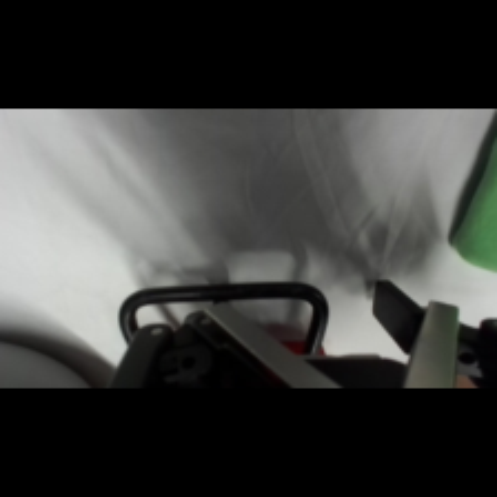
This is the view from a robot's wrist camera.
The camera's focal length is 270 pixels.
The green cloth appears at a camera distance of 132 millimeters.
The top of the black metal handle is 20 millimeters above the table.
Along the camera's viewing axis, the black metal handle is 148 millimeters out.
